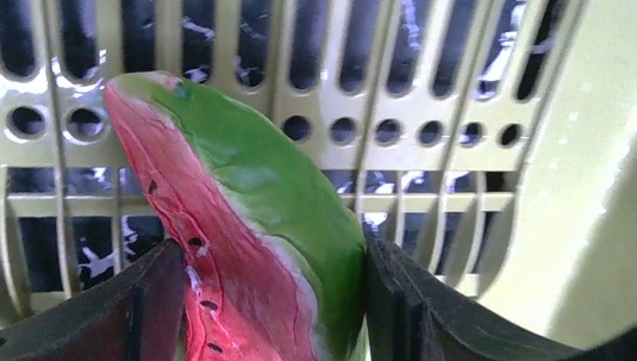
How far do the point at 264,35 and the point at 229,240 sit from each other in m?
0.06

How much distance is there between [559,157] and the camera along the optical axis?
19.6 cm

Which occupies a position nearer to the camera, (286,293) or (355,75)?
(286,293)

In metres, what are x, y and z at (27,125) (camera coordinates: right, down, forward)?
(-0.085, -0.016, 0.148)

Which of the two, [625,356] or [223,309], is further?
[223,309]

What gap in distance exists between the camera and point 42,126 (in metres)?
0.15

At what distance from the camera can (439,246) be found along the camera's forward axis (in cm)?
20.1

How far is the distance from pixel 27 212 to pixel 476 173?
0.502 ft

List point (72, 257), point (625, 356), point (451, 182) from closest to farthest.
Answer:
point (625, 356)
point (72, 257)
point (451, 182)

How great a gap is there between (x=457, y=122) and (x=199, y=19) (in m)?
0.09

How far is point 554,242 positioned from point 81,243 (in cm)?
18.4

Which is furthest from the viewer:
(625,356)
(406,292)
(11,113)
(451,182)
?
(451,182)

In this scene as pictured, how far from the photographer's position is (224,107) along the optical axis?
124 millimetres

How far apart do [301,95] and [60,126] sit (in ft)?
0.23

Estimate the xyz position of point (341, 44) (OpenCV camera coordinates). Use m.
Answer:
(0.007, -0.041, 0.156)

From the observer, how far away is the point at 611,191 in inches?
8.15

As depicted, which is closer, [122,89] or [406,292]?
[406,292]

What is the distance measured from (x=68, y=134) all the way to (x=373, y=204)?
0.10m

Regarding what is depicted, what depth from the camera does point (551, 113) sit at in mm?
186

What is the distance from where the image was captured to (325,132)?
0.555ft

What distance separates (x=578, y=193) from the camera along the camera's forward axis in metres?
0.21

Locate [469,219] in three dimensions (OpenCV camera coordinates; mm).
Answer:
(58, 15, 200)

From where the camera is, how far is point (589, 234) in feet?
0.71
